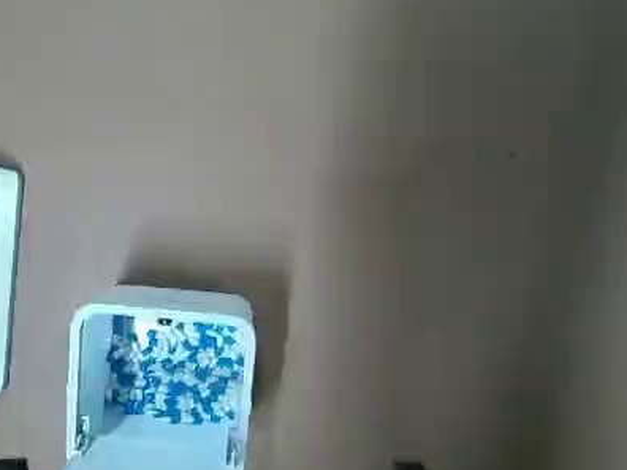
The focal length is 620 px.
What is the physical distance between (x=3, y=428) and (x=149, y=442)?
190 millimetres

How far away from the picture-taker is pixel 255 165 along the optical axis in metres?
0.593

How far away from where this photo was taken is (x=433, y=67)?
0.601 metres

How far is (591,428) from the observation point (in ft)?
2.133

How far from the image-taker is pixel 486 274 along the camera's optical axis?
625mm

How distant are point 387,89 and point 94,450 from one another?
0.419m

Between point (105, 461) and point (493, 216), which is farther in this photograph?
point (493, 216)

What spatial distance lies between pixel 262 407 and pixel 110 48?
0.381 metres

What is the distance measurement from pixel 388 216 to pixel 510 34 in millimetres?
202

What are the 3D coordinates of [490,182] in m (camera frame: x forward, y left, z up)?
(0.617, -0.168, 0.049)

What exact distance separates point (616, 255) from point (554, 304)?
7.5cm

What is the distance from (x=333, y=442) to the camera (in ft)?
2.060

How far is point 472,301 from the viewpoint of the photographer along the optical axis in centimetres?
62.7

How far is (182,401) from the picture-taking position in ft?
1.956

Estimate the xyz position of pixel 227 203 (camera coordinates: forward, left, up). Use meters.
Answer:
(0.593, 0.084, 0.030)

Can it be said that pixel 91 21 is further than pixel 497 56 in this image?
No

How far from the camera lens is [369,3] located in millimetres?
590

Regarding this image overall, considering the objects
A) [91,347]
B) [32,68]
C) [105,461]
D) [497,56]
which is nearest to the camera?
[105,461]

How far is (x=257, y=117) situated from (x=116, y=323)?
9.55 inches

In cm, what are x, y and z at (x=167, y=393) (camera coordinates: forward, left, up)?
(59.4, 14.6, -15.8)

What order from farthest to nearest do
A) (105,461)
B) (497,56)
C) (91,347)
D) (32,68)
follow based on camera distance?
1. (497,56)
2. (32,68)
3. (91,347)
4. (105,461)

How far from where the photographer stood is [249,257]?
0.601 metres
